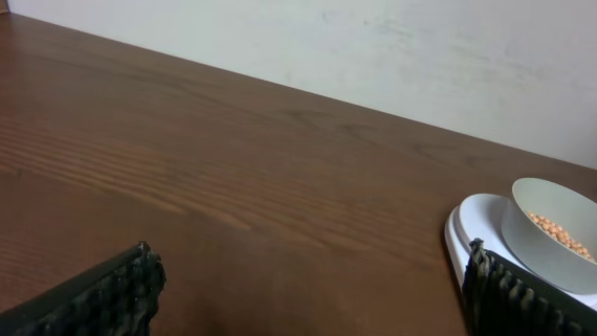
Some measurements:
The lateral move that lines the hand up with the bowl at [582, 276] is 211 millimetres to the right.
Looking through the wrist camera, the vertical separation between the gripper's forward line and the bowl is 136 millimetres down.
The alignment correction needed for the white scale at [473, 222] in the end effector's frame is 156 millimetres to the right and 142 millimetres down.
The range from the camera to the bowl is 266 millimetres.
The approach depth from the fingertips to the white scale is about 200 millimetres.
